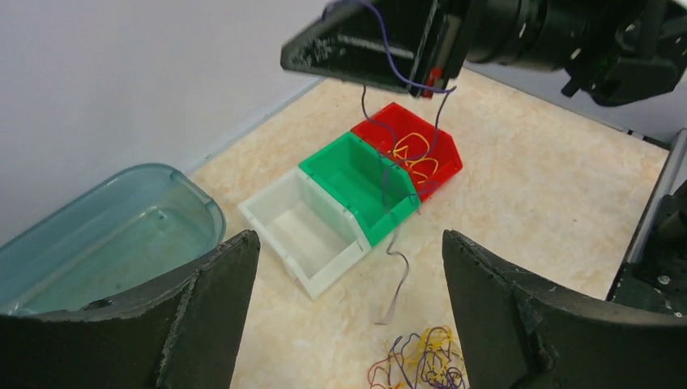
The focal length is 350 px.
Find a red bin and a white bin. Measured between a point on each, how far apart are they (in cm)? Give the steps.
Red bin: at (430, 170), depth ≈ 67.1 cm
White bin: at (296, 216), depth ≈ 62.3 cm
Offset across the image ≈ 26.3 cm
Depth offset = 67.1 − 62.3 = 4.8 cm
Straight-line distance = √(offset across the image² + depth offset²) = √(26.3² + 4.8²) = 26.7 cm
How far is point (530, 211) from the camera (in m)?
0.618
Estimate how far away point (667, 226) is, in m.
0.541
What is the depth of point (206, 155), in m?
0.727
